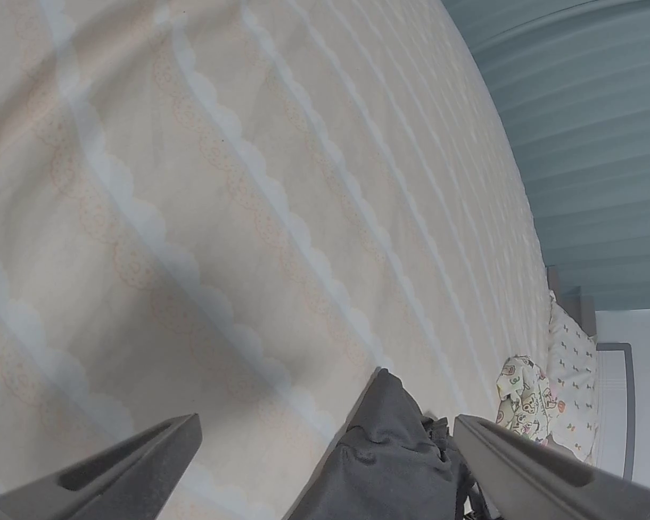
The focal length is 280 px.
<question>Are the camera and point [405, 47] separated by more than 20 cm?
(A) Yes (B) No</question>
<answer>A</answer>
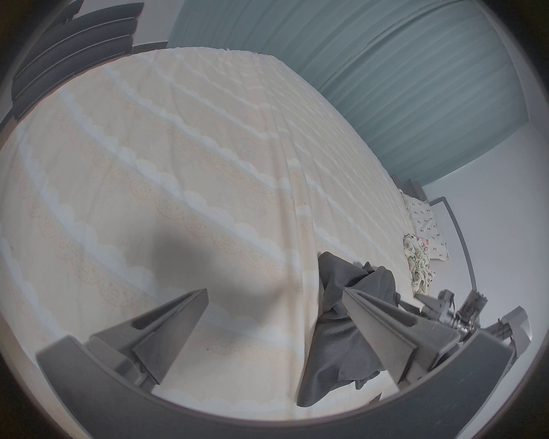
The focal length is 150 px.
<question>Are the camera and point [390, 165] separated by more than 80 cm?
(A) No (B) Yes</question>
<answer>B</answer>
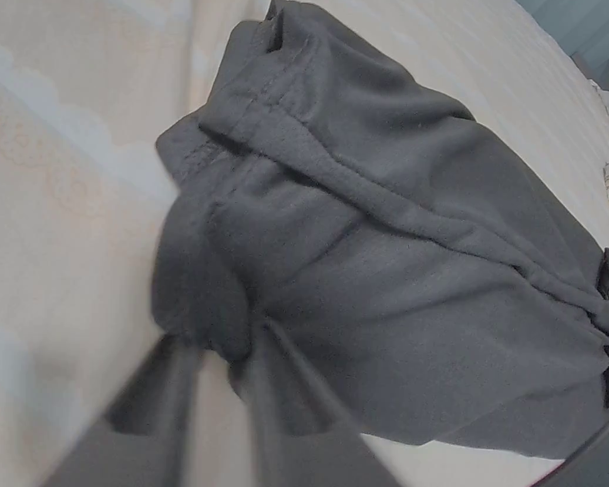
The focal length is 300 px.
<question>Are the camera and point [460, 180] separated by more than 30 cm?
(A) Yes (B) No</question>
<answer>B</answer>
